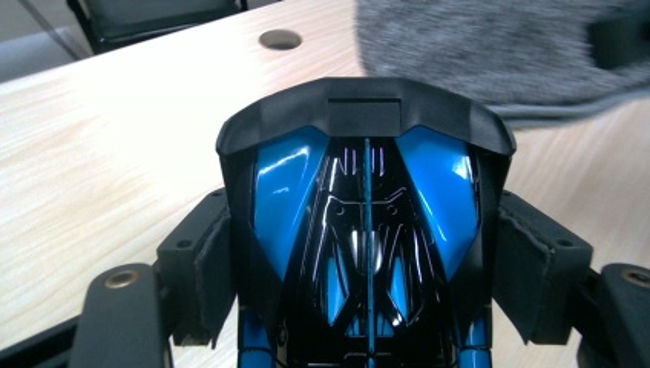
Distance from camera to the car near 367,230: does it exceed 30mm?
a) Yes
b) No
a
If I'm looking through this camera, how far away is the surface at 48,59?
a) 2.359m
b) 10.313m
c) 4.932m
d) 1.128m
d
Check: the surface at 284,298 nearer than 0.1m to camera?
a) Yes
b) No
a
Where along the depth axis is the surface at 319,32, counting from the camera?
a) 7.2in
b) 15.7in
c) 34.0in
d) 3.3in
b
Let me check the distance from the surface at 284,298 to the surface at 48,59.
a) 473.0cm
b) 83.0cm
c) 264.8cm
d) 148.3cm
d
